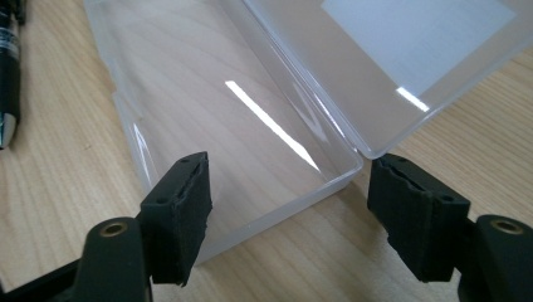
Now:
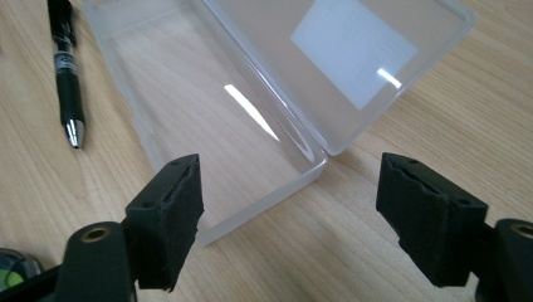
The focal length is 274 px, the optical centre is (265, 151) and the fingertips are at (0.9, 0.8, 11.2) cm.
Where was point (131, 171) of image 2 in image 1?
[70, 181]
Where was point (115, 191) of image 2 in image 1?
[45, 208]
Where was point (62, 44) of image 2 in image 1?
[4, 20]
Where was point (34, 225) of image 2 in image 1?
out of view
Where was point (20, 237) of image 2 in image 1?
out of view
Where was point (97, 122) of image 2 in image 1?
[36, 117]
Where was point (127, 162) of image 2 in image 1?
[67, 170]
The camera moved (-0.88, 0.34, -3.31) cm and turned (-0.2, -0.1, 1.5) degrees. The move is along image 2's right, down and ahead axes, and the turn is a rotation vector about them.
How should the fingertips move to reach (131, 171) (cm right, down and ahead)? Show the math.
Same point in image 1: (70, 181)
Lens distortion: small
Corrected for the turn = (70, 181) rotated by (0.2, 0.1, -1.5) degrees = (72, 185)
Shift in x = 72 - 131 = -59 px
Pixels from centre = 72 - 265 = -193 px
Depth = (focal length * move right - pixels from centre * move ahead) / shift = (274 * (-0.88) - (-193) * (-3.31)) / (-59) = (-241.12 - 638.83) / (-59) = -879.95 / (-59) = 14.9 cm
Right of the camera = (x - centre x) * depth / focal length = (131 - 265) * 14.9 / 274 = -7.3 cm
Down from the camera = (y - centre y) * depth / focal length = (171 - 151) * 14.9 / 274 = 1.1 cm
From the fingertips = (right, down, depth) - fingertips = (-7.3, 1.1, 14.9) - (0.9, 0.8, 11.2) = (-8.2, 0.3, 3.7) cm
Between the fingers? no
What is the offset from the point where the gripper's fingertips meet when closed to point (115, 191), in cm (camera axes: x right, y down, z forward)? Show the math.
Same point in image 1: (45, 208)
Lens distortion: small
Corrected for the turn = (45, 208) rotated by (0.2, 0.1, -1.5) degrees = (48, 213)
Shift in x = 48 - 115 = -67 px
Pixels from centre = 48 - 265 = -217 px
Depth = (focal length * move right - pixels from centre * move ahead) / shift = (274 * (-0.88) - (-217) * (-3.31)) / (-67) = (-241.12 - 718.27) / (-67) = -959.39 / (-67) = 14.3 cm
Right of the camera = (x - centre x) * depth / focal length = (115 - 265) * 14.3 / 274 = -7.8 cm
Down from the camera = (y - centre y) * depth / focal length = (191 - 151) * 14.3 / 274 = 2.1 cm
From the fingertips = (right, down, depth) - fingertips = (-7.8, 2.1, 14.3) - (0.9, 0.8, 11.2) = (-8.7, 1.3, 3.1) cm
Between the fingers? no
